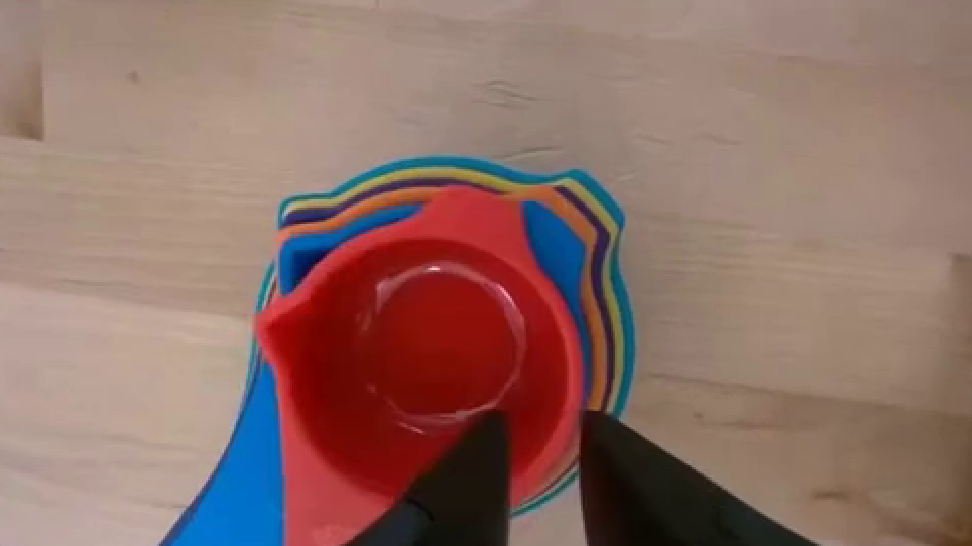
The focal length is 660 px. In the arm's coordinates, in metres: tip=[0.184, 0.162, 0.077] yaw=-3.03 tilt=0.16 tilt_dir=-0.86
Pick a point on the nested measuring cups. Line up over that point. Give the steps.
Nested measuring cups: at (438, 373)
Going straight down, the gripper lands at: (553, 391)
Error right in the image ≈ -0.024 m
Error up in the image ≈ 0.001 m
Image right, in the arm's axes = (cos(yaw), sin(yaw)) = (cos(-3.03), sin(-3.03)) = (-0.994, -0.111)
Image up, in the arm's axes = (-sin(yaw), cos(yaw)) = (0.111, -0.994)
Move = error right × image right + error up × image up = -0.024 × (-0.994, -0.111) + 0.001 × (0.111, -0.994) = (0.024, 0.002) m
Goal = tip + move = (0.184, 0.162) + (0.024, 0.002) = (0.208, 0.164) m
Length of the move = √(0.024² + 0.002²) = 0.024 m
Lined up to begin with (within 0.02 m)? 0.024 ≥ 0.02, so no
